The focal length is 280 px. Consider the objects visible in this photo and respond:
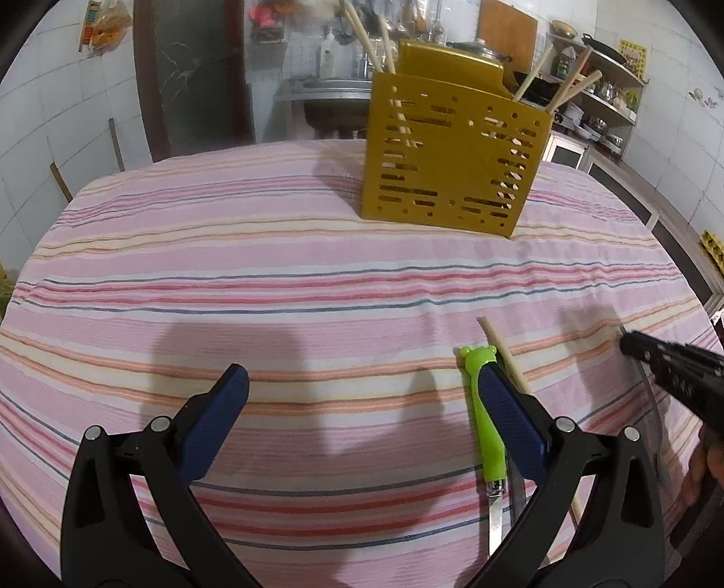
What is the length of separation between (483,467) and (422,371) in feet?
0.215

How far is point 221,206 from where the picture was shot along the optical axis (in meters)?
0.243

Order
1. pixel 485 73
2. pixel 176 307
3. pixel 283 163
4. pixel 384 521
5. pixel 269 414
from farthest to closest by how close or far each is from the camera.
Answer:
pixel 283 163 > pixel 485 73 > pixel 176 307 > pixel 269 414 > pixel 384 521

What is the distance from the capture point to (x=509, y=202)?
8.83 inches

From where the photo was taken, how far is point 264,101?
115.1 centimetres

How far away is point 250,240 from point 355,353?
0.128 meters

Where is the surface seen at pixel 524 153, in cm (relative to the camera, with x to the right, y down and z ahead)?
(13.7, -11.4, 18.7)

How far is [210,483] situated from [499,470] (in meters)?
0.144

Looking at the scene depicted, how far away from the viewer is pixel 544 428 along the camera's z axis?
63 millimetres

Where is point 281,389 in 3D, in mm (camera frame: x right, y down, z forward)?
(-43, 54, 138)

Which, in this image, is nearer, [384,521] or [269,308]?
[384,521]

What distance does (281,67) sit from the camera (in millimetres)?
1024

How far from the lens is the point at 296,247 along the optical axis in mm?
210

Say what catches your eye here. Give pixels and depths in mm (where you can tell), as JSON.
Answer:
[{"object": "green-handled fork", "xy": [487, 425]}, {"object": "sink", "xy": [335, 91], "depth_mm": 759}]

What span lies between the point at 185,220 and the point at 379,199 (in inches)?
7.33

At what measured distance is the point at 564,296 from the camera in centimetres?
19.5

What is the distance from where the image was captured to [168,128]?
1097 millimetres

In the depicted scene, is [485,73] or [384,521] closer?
[384,521]
